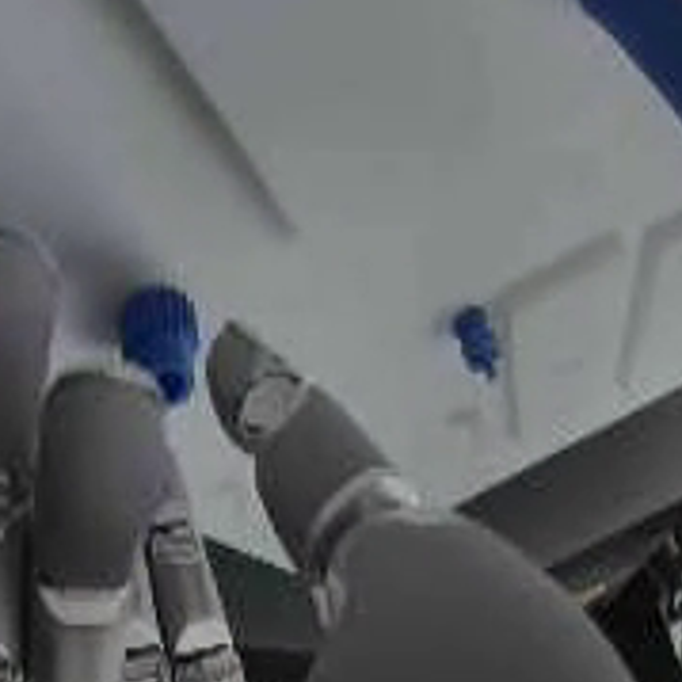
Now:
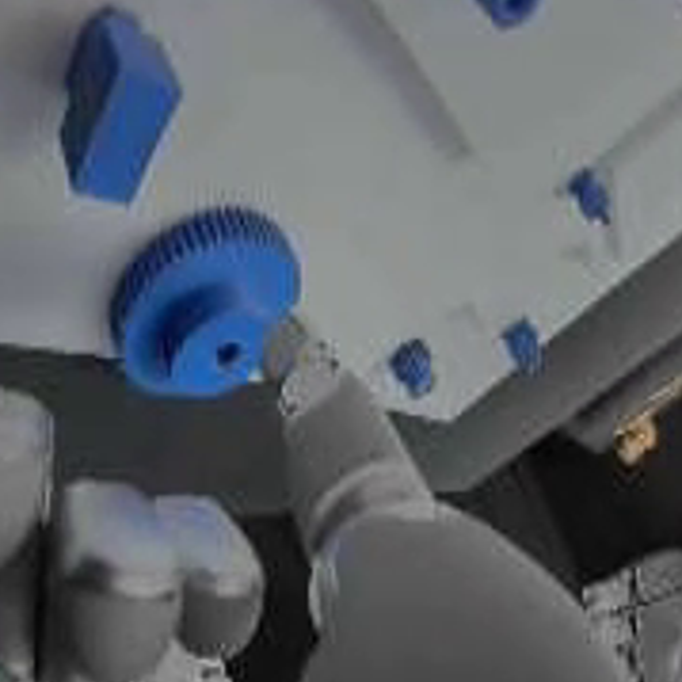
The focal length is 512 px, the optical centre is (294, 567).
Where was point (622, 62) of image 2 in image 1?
[526, 156]
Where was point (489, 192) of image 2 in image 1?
[335, 296]
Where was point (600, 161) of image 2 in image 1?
[493, 302]
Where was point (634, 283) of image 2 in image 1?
[537, 478]
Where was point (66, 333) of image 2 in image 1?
out of view
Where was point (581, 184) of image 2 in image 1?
[465, 324]
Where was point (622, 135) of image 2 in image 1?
[525, 275]
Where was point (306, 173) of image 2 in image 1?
[51, 189]
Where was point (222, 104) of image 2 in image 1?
out of view
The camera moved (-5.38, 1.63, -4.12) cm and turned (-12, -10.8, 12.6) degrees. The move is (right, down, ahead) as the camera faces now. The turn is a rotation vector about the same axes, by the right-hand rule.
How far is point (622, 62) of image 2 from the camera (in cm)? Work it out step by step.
In image 1: (526, 156)
Lens distortion: too large to triangulate
Estimated depth ≈ 11.8 cm
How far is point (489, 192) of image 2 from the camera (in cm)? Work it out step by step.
In image 1: (335, 296)
Lens distortion: too large to triangulate
Estimated depth ≈ 16.7 cm
